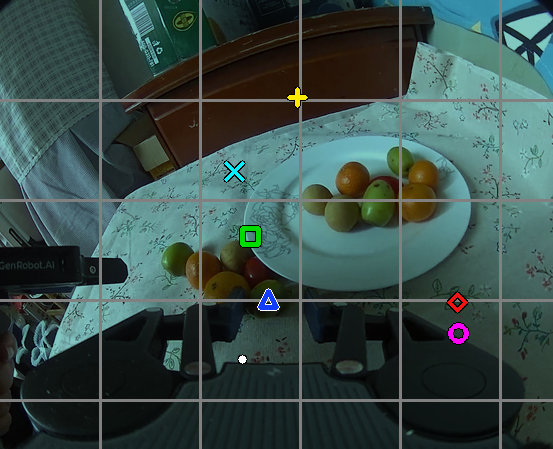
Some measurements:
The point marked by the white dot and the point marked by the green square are 10.3 centimeters apart.
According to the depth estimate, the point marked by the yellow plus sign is 34.4 centimeters from the camera.
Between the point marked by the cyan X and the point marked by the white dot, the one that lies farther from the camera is the point marked by the cyan X.
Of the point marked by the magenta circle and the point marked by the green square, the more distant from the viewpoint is the point marked by the green square.
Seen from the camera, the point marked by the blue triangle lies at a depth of 16.2 centimeters.
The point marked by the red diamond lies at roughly 12.8 centimeters from the camera.
